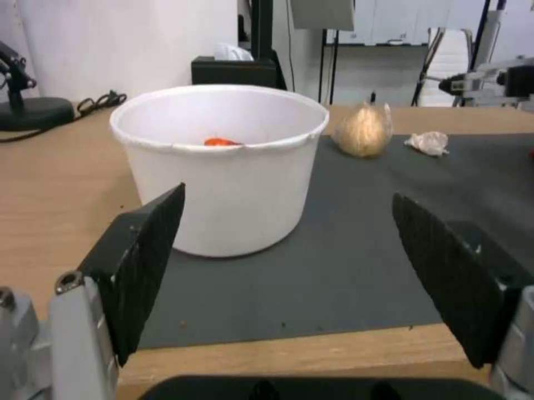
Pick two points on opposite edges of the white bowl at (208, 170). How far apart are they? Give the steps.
Physical span ≈ 16.9 cm
Endpoints: (132, 170), (311, 170)
Span in the image = 311 − 132 = 179 px
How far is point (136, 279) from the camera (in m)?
0.086
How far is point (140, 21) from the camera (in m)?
0.689
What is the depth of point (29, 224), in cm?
30.1
